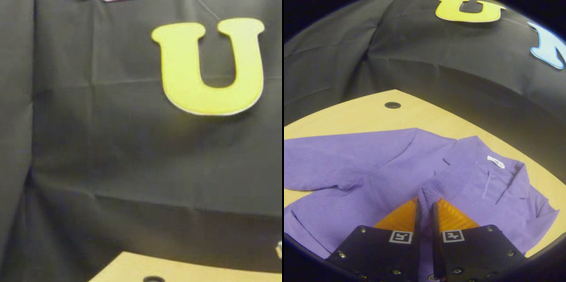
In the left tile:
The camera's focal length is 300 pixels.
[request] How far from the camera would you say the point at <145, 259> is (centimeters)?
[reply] It's 80.2 cm away.
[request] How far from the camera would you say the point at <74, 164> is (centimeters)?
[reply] It's 102.6 cm away.
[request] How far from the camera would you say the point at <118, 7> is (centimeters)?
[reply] It's 105.3 cm away.
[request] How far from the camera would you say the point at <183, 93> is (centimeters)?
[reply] It's 91.0 cm away.
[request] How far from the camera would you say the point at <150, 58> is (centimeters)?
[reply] It's 97.1 cm away.
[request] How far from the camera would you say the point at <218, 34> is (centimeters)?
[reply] It's 88.7 cm away.
